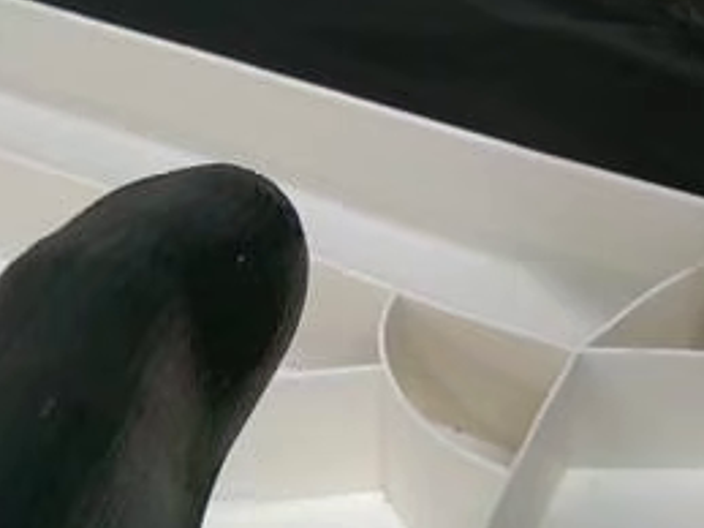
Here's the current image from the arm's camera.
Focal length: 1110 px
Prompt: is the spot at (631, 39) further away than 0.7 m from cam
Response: No

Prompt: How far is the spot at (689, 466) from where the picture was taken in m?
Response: Approximately 0.190 m

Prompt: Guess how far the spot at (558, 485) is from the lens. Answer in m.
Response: Approximately 0.191 m

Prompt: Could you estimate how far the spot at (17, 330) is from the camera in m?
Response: Approximately 0.071 m

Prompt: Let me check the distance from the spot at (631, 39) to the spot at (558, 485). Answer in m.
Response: Approximately 0.165 m

